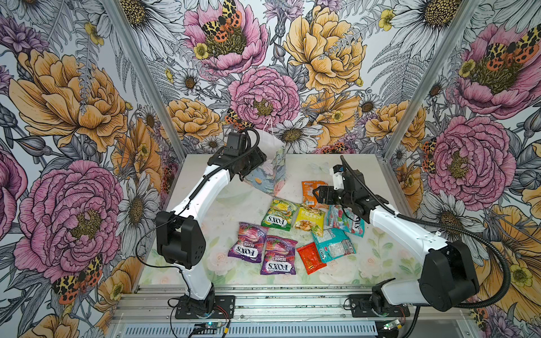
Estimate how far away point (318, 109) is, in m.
1.052
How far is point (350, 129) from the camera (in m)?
1.148
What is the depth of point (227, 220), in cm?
97.7
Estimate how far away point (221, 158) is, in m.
0.627
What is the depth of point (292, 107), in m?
1.040
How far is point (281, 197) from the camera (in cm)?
105.7
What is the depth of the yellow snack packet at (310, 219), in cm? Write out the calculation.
Opposite edges: (297, 214), (323, 224)
Real span ≈ 12.3 cm
Span in the image = √((323 - 297)² + (224 - 214)²) = 28 px
Focal length ≈ 210 px
Distance = focal length × real span / span in the image = 210 × 12.3 / 28 = 92.2 cm
